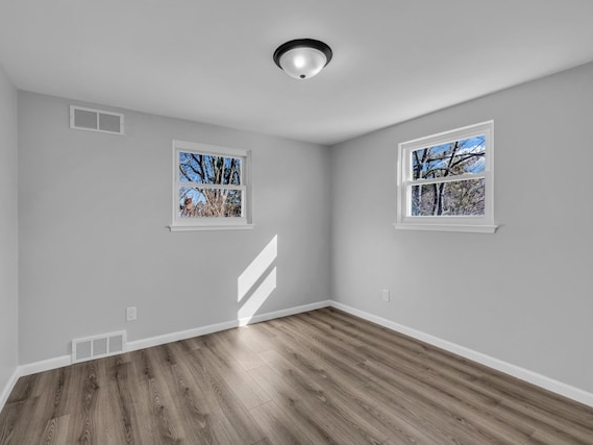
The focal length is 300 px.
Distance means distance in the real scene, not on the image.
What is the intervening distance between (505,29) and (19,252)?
3.87 m

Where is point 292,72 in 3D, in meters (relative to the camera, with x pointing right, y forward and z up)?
(-0.03, 2.01, 1.02)

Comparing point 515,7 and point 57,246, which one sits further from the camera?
point 57,246

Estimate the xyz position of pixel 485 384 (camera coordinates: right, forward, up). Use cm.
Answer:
(150, 241, -128)

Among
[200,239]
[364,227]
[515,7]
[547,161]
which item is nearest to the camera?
[515,7]

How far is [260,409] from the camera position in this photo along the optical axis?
2.05 m

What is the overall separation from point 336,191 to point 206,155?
6.22 feet

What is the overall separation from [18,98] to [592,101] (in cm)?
443

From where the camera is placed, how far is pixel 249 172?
3698 millimetres

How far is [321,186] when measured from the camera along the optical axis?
4369mm

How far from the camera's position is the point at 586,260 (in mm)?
2196

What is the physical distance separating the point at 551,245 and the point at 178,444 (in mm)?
2954

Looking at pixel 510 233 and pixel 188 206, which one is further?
pixel 188 206

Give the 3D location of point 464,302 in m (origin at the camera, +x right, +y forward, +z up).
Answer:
(1.59, 2.88, -0.76)

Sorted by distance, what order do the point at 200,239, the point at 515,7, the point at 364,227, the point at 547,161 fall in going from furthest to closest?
1. the point at 364,227
2. the point at 200,239
3. the point at 547,161
4. the point at 515,7

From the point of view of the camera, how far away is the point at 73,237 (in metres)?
2.62

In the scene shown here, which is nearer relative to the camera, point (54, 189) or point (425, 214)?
point (54, 189)

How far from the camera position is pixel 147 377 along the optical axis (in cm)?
242

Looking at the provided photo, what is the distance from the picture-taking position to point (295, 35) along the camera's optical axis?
1.80 m

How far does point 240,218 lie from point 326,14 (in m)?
2.51

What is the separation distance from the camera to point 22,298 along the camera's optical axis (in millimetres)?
2415

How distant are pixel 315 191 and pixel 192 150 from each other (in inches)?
70.6

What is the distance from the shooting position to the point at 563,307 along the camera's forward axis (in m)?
2.30
